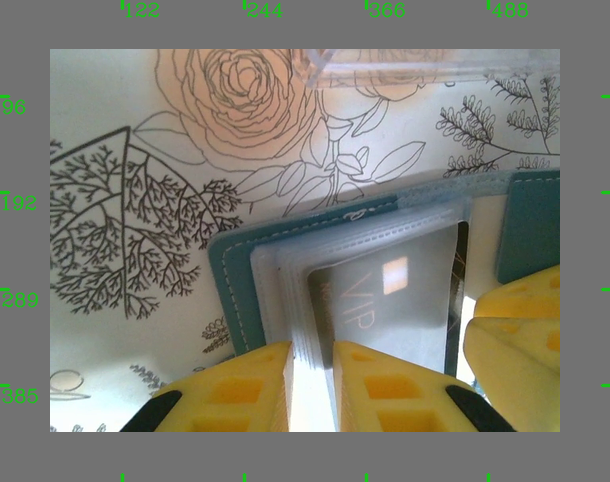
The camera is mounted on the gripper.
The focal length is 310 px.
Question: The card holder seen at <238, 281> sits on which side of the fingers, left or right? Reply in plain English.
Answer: Left.

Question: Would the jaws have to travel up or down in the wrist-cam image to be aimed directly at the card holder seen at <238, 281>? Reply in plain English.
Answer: Looks like up.

